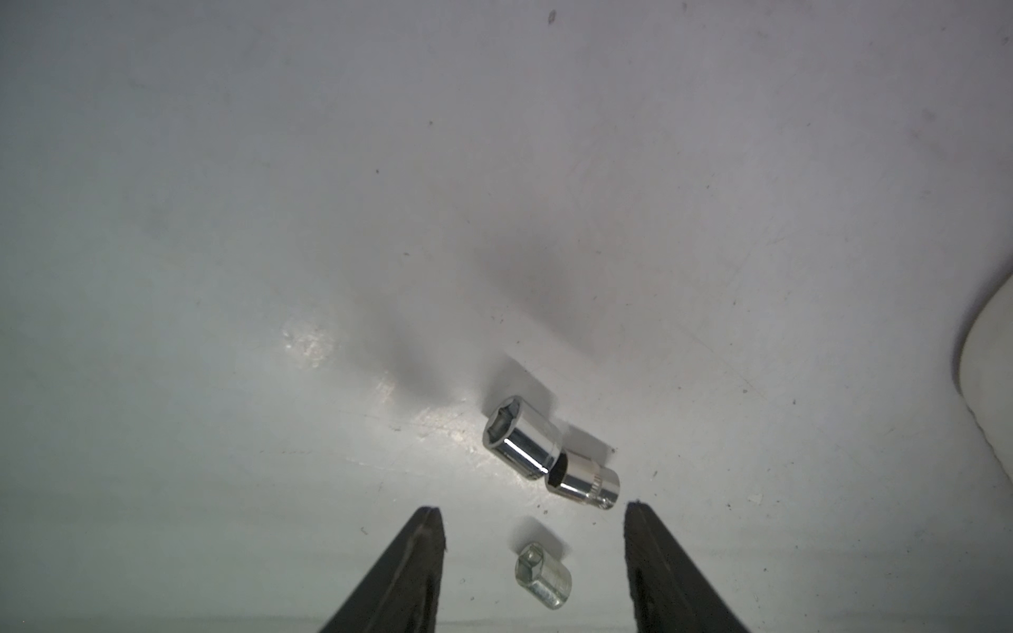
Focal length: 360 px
Operator: teleop here, will the short shiny steel socket near (522, 436) fit between the pads at 0.062 metres open? (yes/no)
Robot: yes
